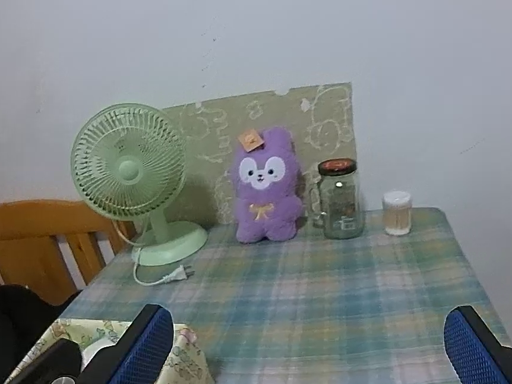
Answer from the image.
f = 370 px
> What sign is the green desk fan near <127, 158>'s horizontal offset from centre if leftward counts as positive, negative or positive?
positive
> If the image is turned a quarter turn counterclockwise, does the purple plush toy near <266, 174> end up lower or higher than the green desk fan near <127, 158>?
higher
